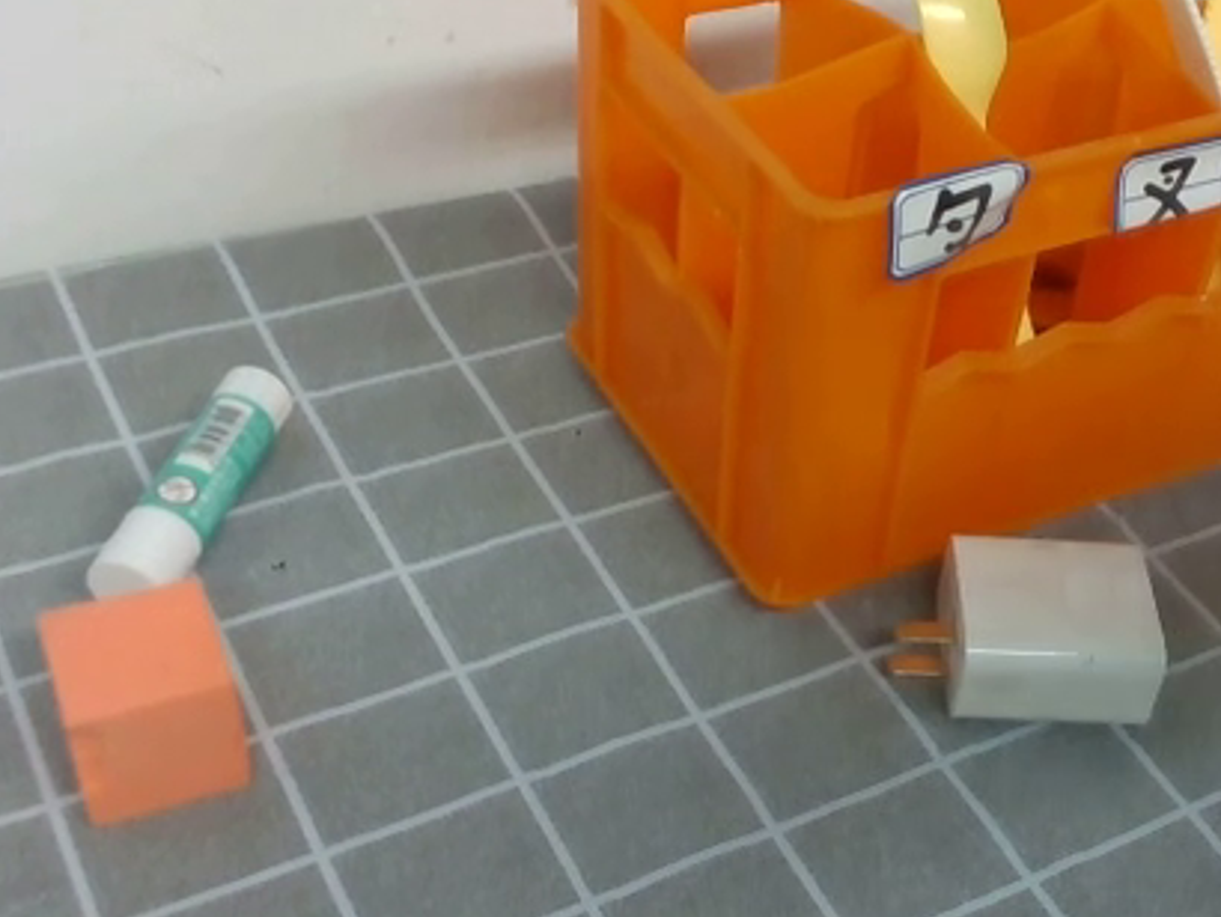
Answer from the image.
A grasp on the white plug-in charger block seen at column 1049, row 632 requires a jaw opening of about six centimetres.
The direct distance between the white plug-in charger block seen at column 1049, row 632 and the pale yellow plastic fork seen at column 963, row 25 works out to seventeen centimetres.
